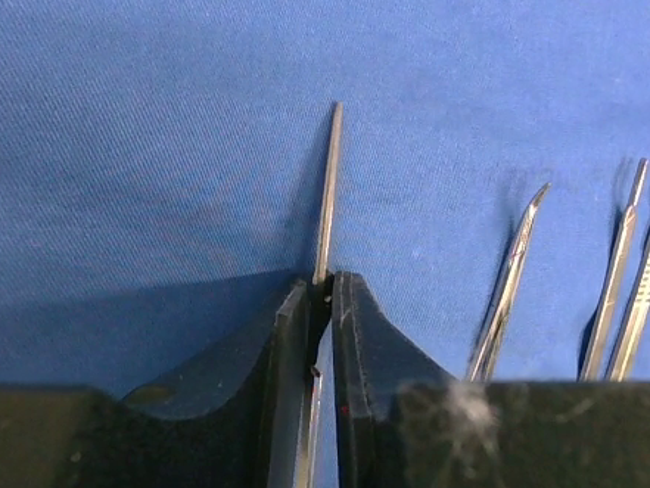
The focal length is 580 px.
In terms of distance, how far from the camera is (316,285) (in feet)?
0.483

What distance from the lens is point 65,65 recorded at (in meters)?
0.111

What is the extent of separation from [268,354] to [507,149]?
4.38 inches

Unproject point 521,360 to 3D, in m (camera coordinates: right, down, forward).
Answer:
(0.066, 0.039, 0.194)

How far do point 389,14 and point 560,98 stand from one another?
70mm

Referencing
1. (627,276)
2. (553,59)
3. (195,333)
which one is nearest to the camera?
(195,333)

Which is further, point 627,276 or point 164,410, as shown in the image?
point 627,276

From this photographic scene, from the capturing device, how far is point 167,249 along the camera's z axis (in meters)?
0.129

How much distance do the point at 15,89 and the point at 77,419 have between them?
9.4 centimetres

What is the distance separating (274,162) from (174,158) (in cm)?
2.3

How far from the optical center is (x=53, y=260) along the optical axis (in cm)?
11.7

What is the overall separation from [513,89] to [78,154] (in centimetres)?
12.1

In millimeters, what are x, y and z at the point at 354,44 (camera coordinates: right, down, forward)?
(7, -49, 140)

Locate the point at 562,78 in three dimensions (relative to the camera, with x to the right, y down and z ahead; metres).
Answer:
(0.075, -0.052, 0.177)

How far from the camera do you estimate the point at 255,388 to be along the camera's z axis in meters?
0.079

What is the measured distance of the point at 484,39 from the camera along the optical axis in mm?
159

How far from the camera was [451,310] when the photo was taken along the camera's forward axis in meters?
0.173

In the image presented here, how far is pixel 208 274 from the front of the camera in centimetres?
13.4

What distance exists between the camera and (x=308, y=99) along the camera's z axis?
137 millimetres

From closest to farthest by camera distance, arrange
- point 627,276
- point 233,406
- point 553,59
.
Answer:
point 233,406, point 553,59, point 627,276

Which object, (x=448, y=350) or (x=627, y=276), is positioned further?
(x=627, y=276)

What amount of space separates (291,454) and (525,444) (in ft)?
0.317
